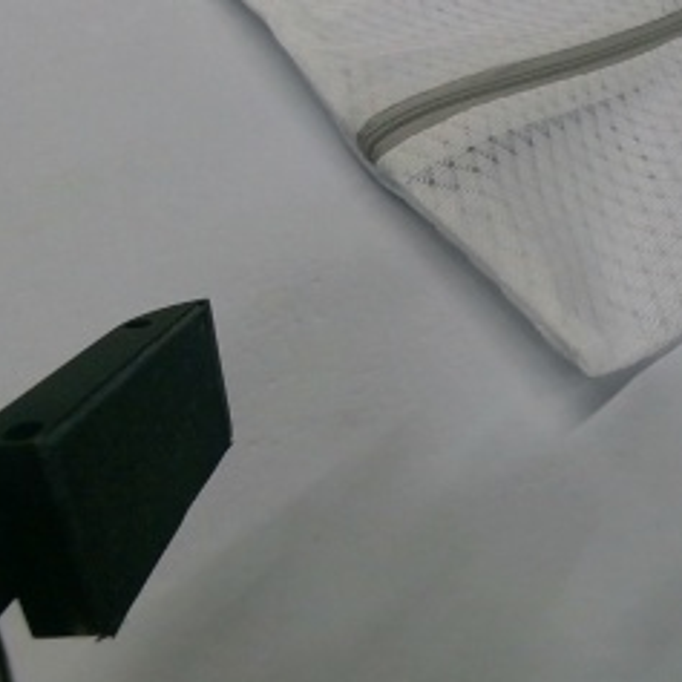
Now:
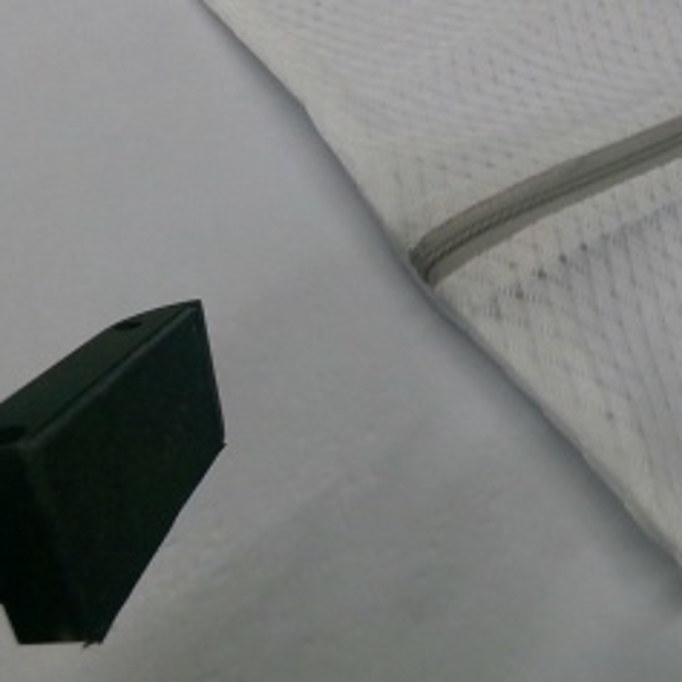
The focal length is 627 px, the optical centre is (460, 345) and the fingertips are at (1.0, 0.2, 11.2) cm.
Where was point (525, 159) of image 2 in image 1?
[462, 63]
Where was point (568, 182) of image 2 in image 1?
[499, 81]
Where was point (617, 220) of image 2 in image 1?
[541, 113]
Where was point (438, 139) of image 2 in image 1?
[385, 49]
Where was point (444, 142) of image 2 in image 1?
[390, 50]
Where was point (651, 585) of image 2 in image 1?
[558, 396]
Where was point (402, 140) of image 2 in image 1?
[352, 48]
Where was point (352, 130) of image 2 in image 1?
[308, 40]
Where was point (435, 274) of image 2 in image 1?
[378, 150]
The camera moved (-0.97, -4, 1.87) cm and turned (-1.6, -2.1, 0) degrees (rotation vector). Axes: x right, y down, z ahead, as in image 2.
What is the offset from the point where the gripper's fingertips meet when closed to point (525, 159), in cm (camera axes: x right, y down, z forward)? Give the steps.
In image 1: (462, 63)
Lens distortion: small
Corrected for the turn = (462, 63) rotated by (1.6, 2.1, 0) degrees = (485, 41)
Parallax in y = 41 - 159 = -118 px
Pixels from centre = 41 - 345 = -304 px
Depth = (focal length · move down - pixels from centre · move ahead) / parallax = (627 · (-4) - (-304) · 1.87) / (-118) = (-2508 - (-568.48)) / (-118) = -1939.52 / (-118) = 16.4 cm
Right of the camera = (x - centre x) · depth / focal length = (525 - 460) · 16.4 / 627 = 1.7 cm
Down from the camera = (y - centre y) · depth / focal length = (159 - 345) · 16.4 / 627 = -4.9 cm
From the fingertips = (right, down, depth) - fingertips = (1.7, -4.9, 16.4) - (1.0, 0.2, 11.2) = (0.7, -5.1, 5.2) cm
If I closed now, would that point be between the fingertips? no
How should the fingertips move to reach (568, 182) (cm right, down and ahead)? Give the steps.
In image 1: (499, 81)
Lens distortion: small
Corrected for the turn = (499, 81) rotated by (1.6, 2.1, 0) degrees = (523, 59)
Parallax in y = 59 - 182 = -123 px
Pixels from centre = 59 - 345 = -286 px
Depth = (focal length · move down - pixels from centre · move ahead) / parallax = (627 · (-4) - (-286) · 1.87) / (-123) = (-2508 - (-534.82)) / (-123) = -1973.18 / (-123) = 16.0 cm
Right of the camera = (x - centre x) · depth / focal length = (568 - 460) · 16.0 / 627 = 2.8 cm
Down from the camera = (y - centre y) · depth / focal length = (182 - 345) · 16.0 / 627 = -4.2 cm
From the fingertips = (right, down, depth) - fingertips = (2.8, -4.2, 16.0) - (1.0, 0.2, 11.2) = (1.8, -4.4, 4.8) cm
If I closed now, would that point be between the fingertips? no
